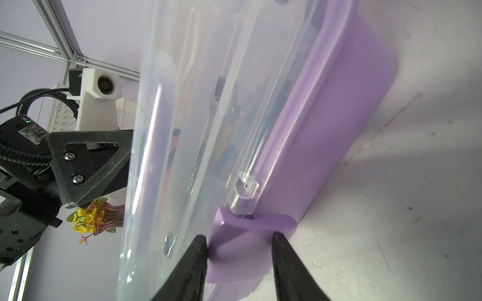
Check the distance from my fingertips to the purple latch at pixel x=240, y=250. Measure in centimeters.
0.4 cm
